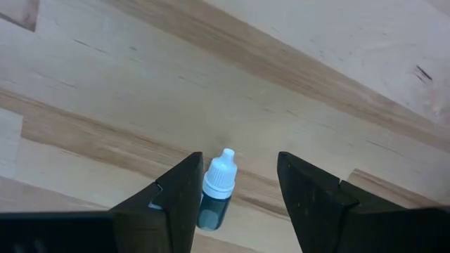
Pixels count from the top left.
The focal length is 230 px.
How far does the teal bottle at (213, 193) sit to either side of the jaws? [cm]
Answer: 1.6cm to the left.
